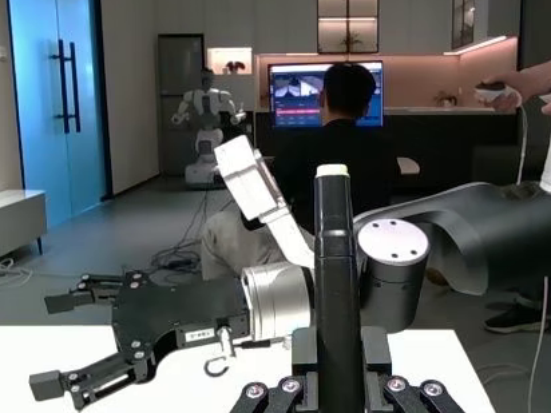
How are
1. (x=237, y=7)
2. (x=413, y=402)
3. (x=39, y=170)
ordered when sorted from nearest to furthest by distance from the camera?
(x=413, y=402) → (x=39, y=170) → (x=237, y=7)

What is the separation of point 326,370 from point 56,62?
4826 millimetres

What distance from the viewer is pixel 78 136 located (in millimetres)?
4845

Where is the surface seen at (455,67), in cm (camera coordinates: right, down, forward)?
(204.8, -158.2, 578.7)

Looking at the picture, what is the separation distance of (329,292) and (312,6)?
6.565 meters

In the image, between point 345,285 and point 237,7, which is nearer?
point 345,285

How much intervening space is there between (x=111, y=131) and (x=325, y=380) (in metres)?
5.553

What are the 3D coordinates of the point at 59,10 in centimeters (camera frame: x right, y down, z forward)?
(-180.2, -164.7, 446.3)

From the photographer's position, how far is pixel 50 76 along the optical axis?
14.348 feet

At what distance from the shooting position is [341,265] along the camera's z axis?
177 millimetres

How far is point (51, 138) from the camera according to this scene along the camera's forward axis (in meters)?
4.426

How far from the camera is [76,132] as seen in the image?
15.803ft

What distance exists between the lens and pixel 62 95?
4556mm

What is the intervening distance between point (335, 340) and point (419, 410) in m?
0.034

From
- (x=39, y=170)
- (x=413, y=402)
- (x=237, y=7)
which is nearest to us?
(x=413, y=402)

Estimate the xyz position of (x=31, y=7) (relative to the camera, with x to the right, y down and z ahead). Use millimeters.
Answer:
(-1860, -1525, 4087)

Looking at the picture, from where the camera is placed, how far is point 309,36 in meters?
6.302

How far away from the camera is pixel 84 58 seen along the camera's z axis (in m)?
4.883

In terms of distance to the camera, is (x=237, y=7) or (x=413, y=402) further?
(x=237, y=7)

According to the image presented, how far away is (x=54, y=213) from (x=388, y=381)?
4738 mm

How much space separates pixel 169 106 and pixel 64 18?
2090 mm

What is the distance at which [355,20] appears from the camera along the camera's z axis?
6243 mm
